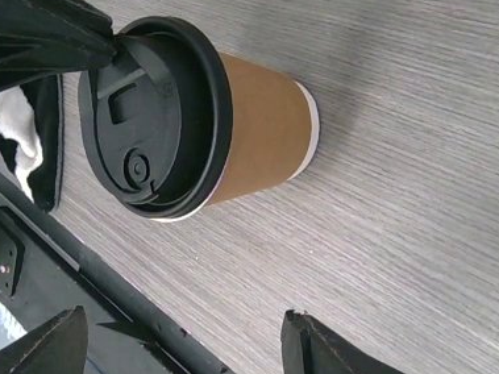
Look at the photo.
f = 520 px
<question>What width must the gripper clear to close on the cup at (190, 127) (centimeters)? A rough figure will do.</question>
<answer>~8 cm</answer>
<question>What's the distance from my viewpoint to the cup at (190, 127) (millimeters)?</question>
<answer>~207 mm</answer>
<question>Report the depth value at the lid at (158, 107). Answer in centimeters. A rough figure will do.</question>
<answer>~21 cm</answer>
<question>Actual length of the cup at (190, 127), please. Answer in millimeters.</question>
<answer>~113 mm</answer>
